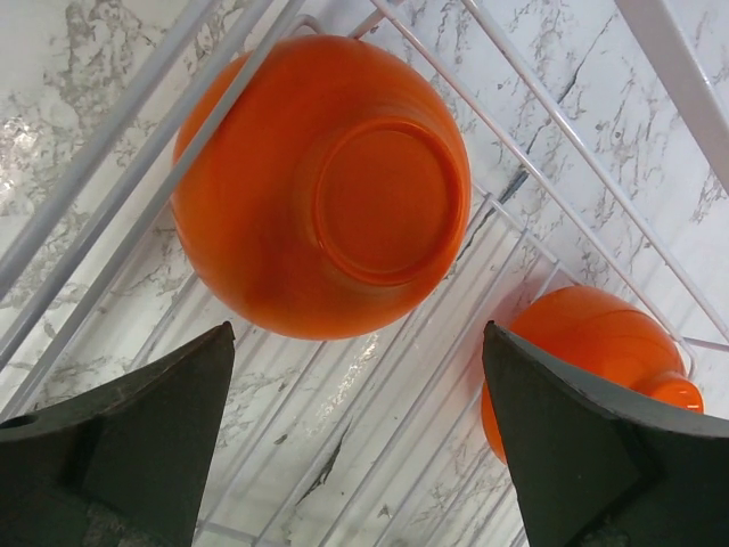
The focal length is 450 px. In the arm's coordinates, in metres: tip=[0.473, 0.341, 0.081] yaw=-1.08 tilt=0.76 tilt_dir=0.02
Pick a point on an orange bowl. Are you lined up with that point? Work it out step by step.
Orange bowl: pixel (330, 194)
Spot straight below the gripper: (355, 335)
Gap right in the image ~ -0.013 m
Gap up in the image ~ 0.047 m
Image right, in the arm's axes = (cos(yaw), sin(yaw)) = (cos(-1.08), sin(-1.08)) = (0.471, -0.882)
Image up, in the arm's axes = (-sin(yaw), cos(yaw)) = (0.882, 0.471)
Move = gap right * image right + gap up * image up = -0.013 * (0.471, -0.882) + 0.047 * (0.882, 0.471) = (0.035, 0.034) m
New position = tip + move = (0.473, 0.341) + (0.035, 0.034) = (0.508, 0.375) m
Distance to move = sqrt(0.035**2 + 0.034**2) = 0.049 m
Lined up (within 0.02 m)? 0.049 >= 0.02, so no
